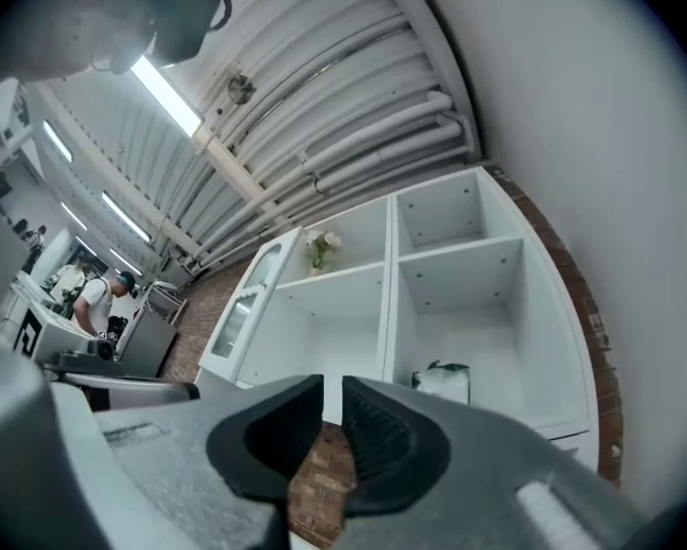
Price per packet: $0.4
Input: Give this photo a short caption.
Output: Gripper facing a white cabinet
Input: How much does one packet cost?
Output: $0.4
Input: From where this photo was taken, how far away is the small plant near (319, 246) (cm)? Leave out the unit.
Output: 75.2
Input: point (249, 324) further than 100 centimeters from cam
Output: No
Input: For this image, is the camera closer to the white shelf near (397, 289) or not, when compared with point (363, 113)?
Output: Yes
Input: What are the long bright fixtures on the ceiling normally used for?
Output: They are used to light up the room.
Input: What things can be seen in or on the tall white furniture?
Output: Flowers and a white and dark packet
